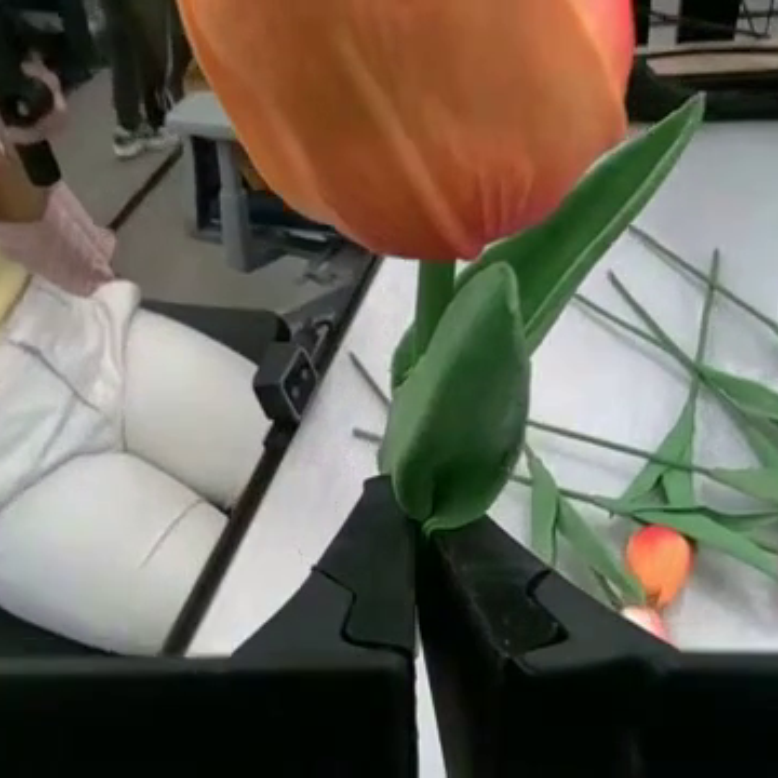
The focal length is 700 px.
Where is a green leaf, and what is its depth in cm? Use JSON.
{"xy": [457, 418], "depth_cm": 9.0}
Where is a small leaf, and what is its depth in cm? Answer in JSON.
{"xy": [770, 485], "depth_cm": 40.4}
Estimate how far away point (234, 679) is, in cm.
3.4
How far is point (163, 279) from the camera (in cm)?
213.4
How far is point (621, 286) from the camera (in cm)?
57.9
